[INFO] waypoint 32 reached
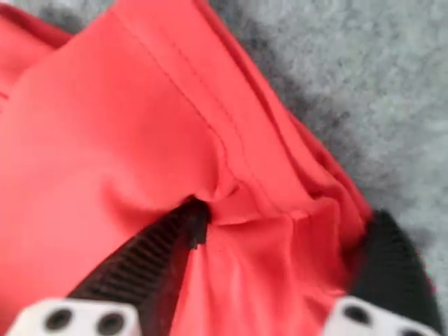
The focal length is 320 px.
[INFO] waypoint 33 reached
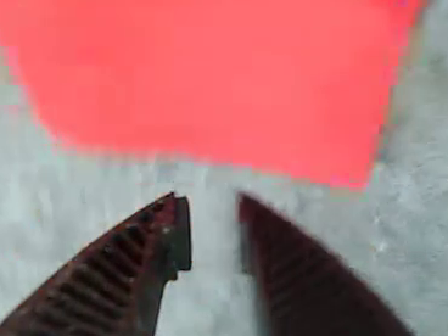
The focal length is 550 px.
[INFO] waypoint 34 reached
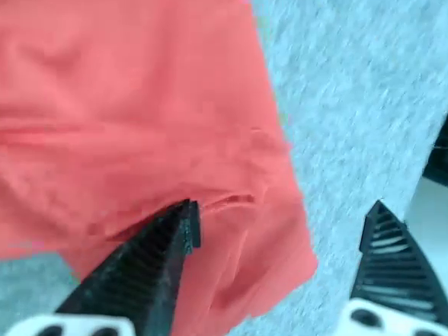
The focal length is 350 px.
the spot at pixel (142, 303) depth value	3.3 inches
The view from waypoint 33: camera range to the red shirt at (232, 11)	6.7 inches
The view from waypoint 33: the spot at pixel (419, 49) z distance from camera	6.8 inches
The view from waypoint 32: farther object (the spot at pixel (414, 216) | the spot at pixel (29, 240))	The spot at pixel (29, 240)
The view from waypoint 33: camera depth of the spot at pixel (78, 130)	7.6 inches
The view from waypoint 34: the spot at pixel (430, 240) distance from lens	43.6 inches
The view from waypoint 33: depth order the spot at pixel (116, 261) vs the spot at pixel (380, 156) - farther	The spot at pixel (380, 156)
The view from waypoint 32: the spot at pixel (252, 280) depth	4.6 inches
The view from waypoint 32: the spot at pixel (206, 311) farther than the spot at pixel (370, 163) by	0.9 inches
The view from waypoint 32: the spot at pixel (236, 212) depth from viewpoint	4.5 inches
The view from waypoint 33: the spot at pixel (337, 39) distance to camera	6.8 inches
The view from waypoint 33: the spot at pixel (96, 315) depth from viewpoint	3.8 inches
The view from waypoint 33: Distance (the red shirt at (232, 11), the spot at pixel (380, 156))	2.8 inches
